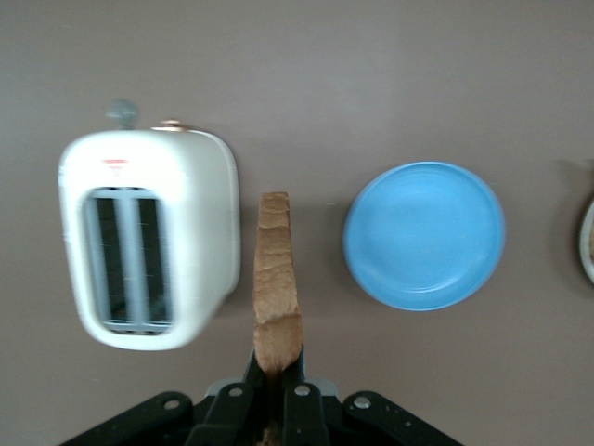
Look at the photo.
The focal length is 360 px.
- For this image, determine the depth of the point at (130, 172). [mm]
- 323 millimeters
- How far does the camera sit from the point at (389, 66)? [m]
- 0.44 meters
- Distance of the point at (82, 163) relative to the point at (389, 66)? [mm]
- 356 millimeters
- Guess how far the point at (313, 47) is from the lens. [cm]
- 44 centimeters
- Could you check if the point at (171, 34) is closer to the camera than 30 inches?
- yes
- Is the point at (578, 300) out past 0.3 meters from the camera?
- yes
